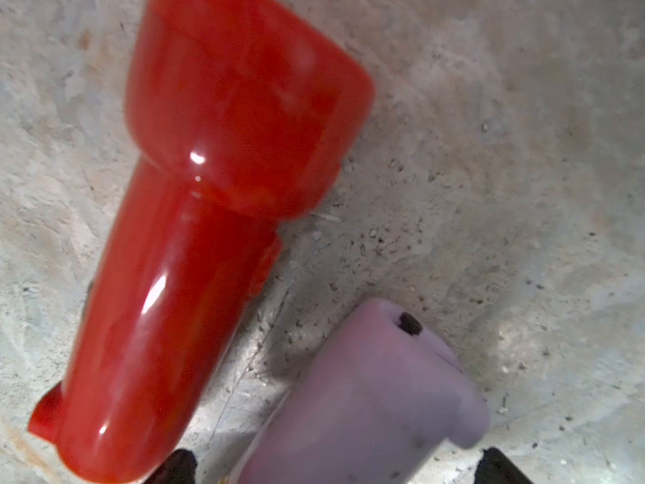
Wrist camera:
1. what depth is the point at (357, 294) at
0.108 m
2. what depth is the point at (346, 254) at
0.106 m
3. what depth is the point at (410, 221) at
0.102 m
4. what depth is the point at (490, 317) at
0.103 m
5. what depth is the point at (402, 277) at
0.105 m
